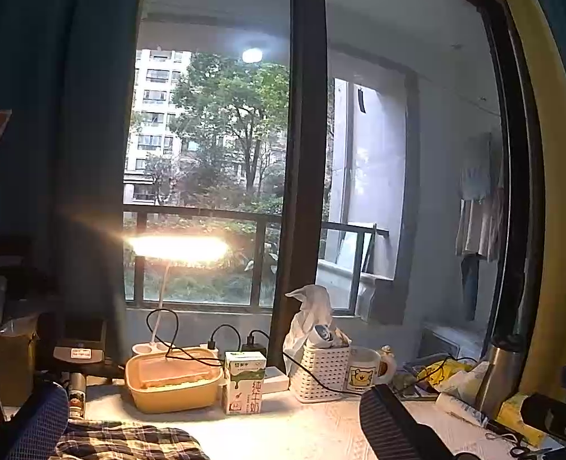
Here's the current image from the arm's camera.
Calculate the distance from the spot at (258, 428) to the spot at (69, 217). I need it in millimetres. around 478 mm
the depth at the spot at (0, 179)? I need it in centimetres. around 50 cm
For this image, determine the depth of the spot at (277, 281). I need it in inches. around 31 in
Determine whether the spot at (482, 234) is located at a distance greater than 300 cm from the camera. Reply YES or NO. NO
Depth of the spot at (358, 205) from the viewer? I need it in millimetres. around 2899 mm
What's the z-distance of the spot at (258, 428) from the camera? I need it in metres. around 0.49 m
